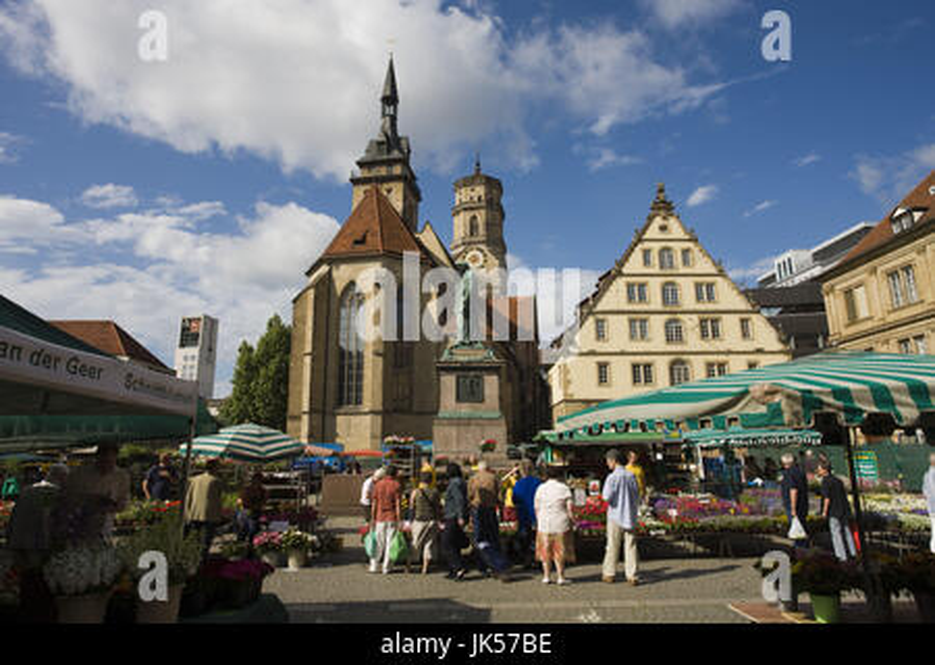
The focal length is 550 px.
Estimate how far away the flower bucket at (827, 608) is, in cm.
500.4
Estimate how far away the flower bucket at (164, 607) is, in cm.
361.3
